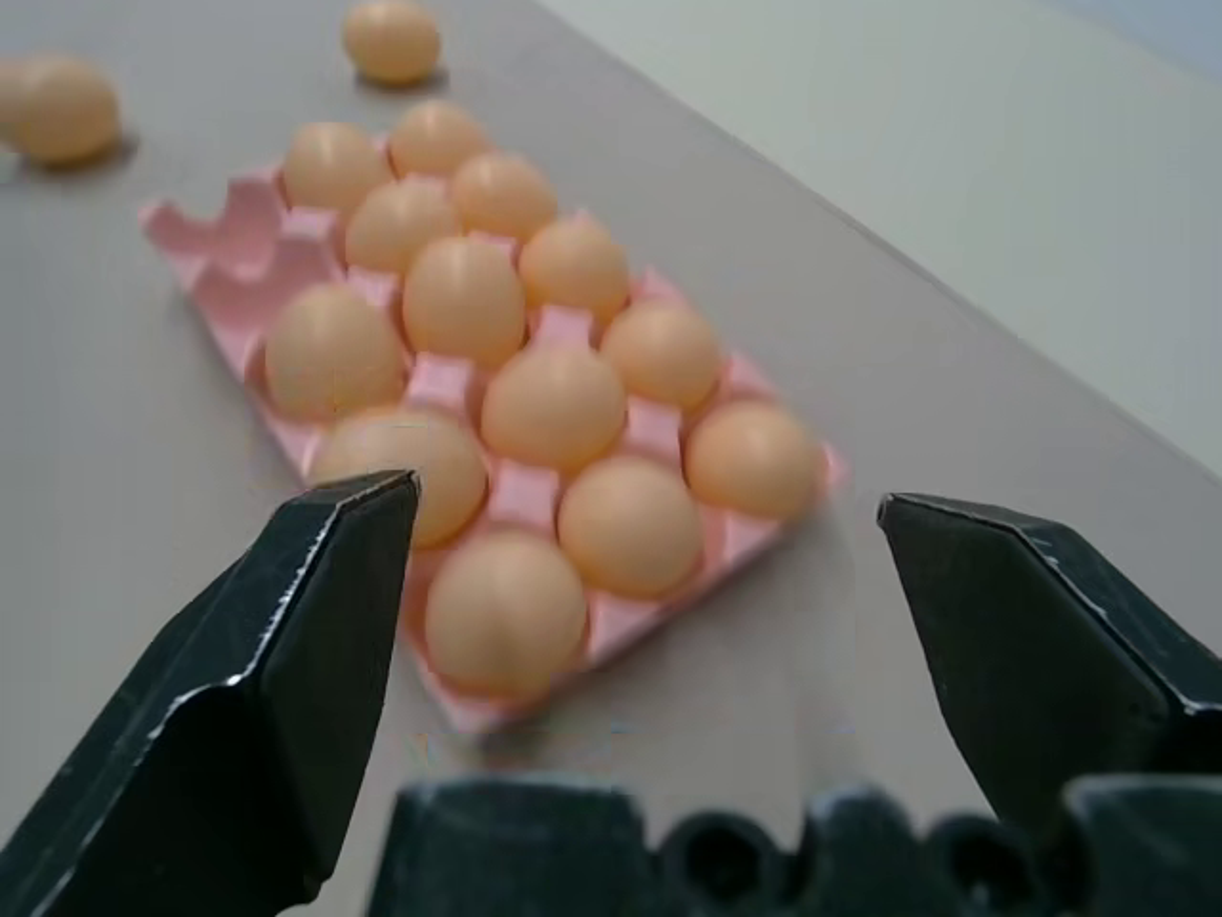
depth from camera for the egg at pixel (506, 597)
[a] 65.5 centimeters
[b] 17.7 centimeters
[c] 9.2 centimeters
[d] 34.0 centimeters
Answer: [b]
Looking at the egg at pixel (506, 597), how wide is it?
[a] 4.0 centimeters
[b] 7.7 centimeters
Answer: [a]
